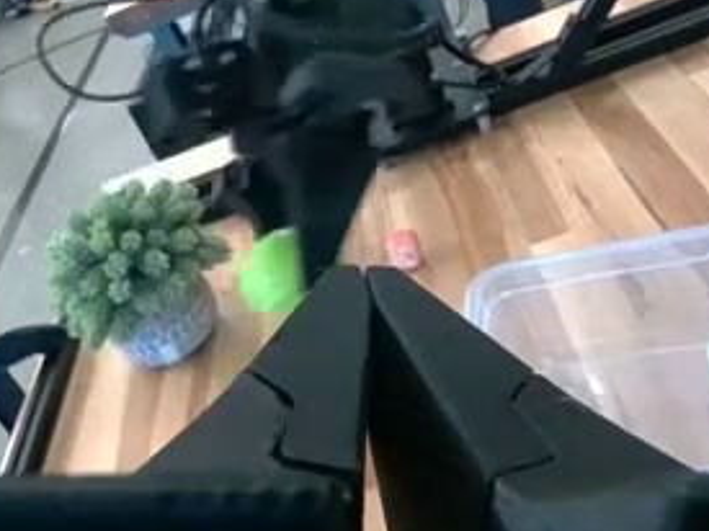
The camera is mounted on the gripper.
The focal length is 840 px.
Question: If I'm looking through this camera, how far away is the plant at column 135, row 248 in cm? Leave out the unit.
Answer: 61.6

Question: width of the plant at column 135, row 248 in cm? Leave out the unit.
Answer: 12.9

